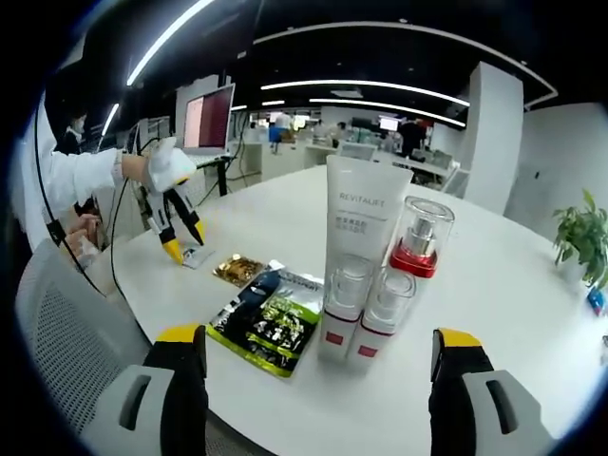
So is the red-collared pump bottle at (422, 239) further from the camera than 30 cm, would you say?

No

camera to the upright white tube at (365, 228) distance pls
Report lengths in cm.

14.3

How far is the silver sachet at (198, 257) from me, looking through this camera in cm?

31.8

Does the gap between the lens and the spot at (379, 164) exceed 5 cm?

Yes

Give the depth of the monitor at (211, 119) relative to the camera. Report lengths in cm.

54.8

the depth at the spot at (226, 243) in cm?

36.7

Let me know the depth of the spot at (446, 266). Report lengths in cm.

34.7

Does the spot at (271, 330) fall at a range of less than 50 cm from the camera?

Yes

